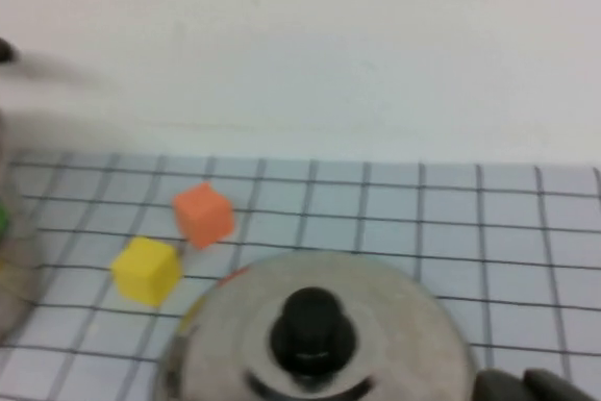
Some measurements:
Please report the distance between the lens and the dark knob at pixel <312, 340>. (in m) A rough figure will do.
0.36 meters from the camera.
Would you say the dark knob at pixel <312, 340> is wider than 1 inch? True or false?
true
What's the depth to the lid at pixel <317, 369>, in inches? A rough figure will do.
That's 15 inches.
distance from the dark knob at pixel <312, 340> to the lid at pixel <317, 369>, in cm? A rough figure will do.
Somewhere around 2 centimeters.
